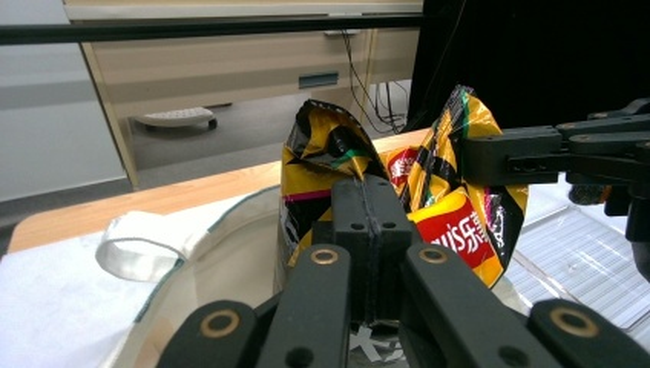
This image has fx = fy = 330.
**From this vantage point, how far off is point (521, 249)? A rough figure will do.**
41 centimeters

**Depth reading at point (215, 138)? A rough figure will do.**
184 centimeters

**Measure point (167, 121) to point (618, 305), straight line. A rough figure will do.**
189 centimeters

